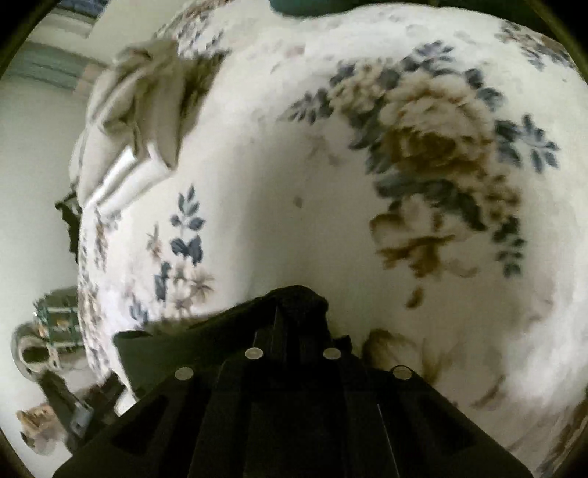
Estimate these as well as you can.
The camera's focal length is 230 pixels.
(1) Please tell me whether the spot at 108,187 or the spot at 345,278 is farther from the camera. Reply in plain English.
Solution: Depth comparison of the spot at 108,187 and the spot at 345,278: the farther is the spot at 108,187.
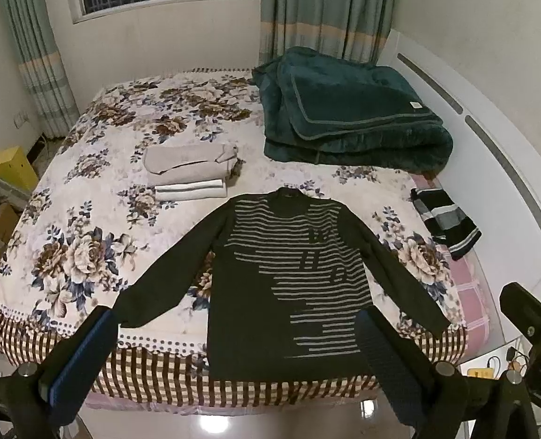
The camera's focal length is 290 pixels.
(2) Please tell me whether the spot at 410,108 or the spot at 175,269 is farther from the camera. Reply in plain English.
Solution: Depth comparison of the spot at 410,108 and the spot at 175,269: the farther is the spot at 410,108.
